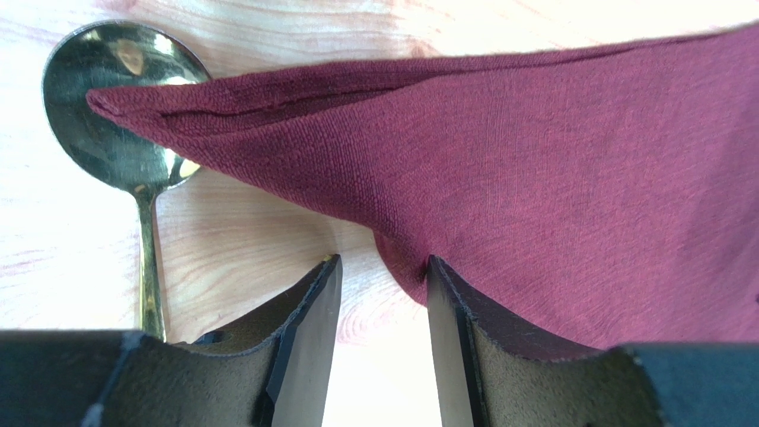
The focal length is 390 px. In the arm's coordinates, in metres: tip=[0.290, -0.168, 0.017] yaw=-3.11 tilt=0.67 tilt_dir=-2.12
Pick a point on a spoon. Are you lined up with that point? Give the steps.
Spoon: at (73, 117)
Going straight down, the gripper lands at: (372, 254)
Error right in the image ≈ -0.088 m
Error up in the image ≈ 0.057 m
Image right, in the arm's axes = (cos(yaw), sin(yaw)) = (cos(-3.11), sin(-3.11)) = (-1.000, -0.032)
Image up, in the arm's axes = (-sin(yaw), cos(yaw)) = (0.032, -1.000)
Move = error right · image right + error up · image up = -0.088 · (-1.000, -0.032) + 0.057 · (0.032, -1.000) = (0.090, -0.054) m
Target = tip + move = (0.290, -0.168) + (0.090, -0.054) = (0.380, -0.222) m
Distance to move = √(0.090² + (-0.054)²) = 0.105 m
Lined up (within 0.02 m)? 0.105 ≥ 0.02, so no
